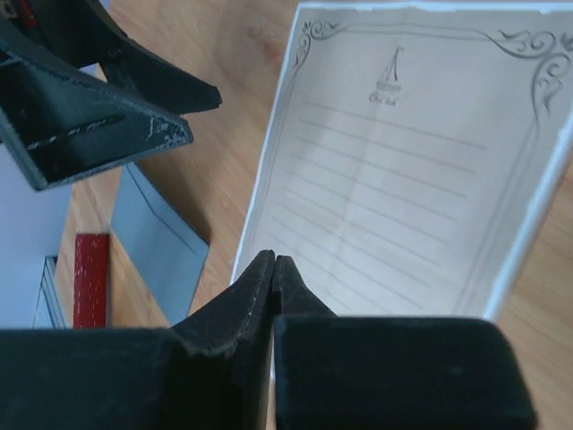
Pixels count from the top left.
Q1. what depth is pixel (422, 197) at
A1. I'd estimate 198 millimeters.

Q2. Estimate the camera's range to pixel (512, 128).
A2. The depth is 167 millimeters.

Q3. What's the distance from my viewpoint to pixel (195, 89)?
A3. Its depth is about 283 millimeters.

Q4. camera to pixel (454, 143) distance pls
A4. 186 millimeters, roughly.

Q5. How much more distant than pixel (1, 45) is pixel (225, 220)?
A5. 152 millimeters more distance.

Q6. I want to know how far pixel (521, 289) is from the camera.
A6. I'd estimate 165 millimeters.

